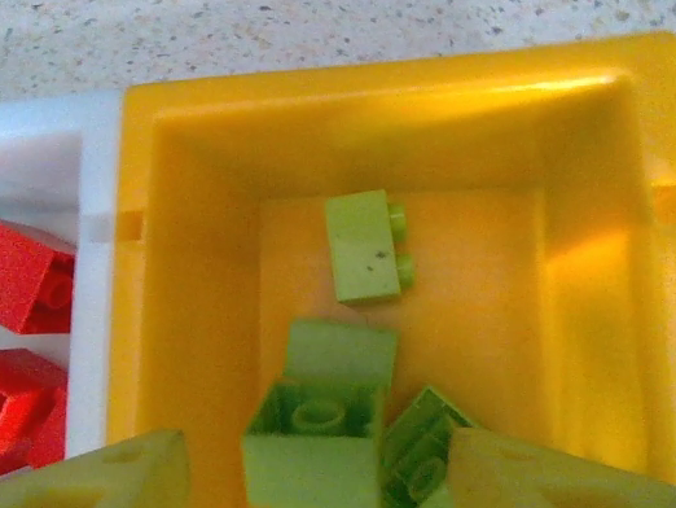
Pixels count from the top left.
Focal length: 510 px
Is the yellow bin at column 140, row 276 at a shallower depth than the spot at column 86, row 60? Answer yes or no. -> yes
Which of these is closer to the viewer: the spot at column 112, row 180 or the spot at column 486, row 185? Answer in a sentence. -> Checking the spot at column 112, row 180 against the spot at column 486, row 185, the one with less depth is the spot at column 112, row 180.
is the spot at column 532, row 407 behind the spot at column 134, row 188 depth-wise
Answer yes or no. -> yes
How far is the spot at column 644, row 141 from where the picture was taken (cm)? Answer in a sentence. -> The camera's distance to the spot at column 644, row 141 comes out to 10.0 cm.
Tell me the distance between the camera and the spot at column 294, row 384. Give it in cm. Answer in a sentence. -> The photo places the spot at column 294, row 384 at a depth of 14.1 cm.
